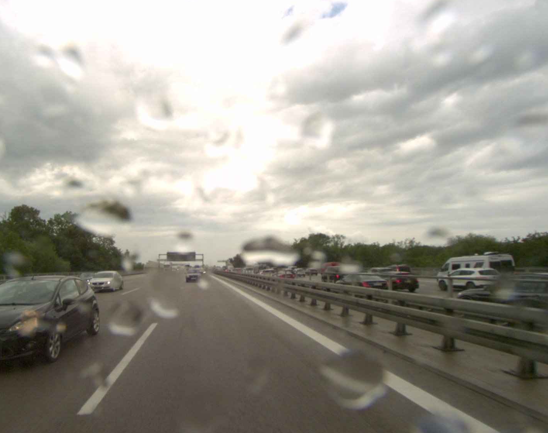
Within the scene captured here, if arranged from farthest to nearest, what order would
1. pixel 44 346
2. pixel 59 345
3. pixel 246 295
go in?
pixel 246 295, pixel 59 345, pixel 44 346

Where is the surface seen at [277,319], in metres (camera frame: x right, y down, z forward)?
(0.01, 2.97, 10.07)

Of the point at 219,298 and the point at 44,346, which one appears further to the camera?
the point at 219,298

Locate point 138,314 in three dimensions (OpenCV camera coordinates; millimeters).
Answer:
(-4848, 3425, 11485)

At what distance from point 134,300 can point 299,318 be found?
10151 mm

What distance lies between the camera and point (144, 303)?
15.1m

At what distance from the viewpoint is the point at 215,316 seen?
424 inches

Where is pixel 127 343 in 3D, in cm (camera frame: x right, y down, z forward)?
(-323, 277, 699)

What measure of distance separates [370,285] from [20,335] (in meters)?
20.5

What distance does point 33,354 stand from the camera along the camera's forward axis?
15.0 feet

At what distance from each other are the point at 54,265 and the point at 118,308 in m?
51.1

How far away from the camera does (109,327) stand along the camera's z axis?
8986 millimetres

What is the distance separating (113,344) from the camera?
6.90 m

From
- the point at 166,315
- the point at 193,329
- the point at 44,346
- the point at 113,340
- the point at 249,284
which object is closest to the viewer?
the point at 44,346

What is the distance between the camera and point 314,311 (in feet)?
36.4

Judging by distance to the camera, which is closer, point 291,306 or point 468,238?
point 291,306

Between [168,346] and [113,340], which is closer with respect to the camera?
[168,346]

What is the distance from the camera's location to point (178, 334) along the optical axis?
8144 millimetres

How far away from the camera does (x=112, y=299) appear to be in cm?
1735

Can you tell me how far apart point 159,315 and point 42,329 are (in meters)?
6.52

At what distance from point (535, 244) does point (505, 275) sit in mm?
36251

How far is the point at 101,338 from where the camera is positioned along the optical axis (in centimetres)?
744

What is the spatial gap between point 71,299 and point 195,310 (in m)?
6.23
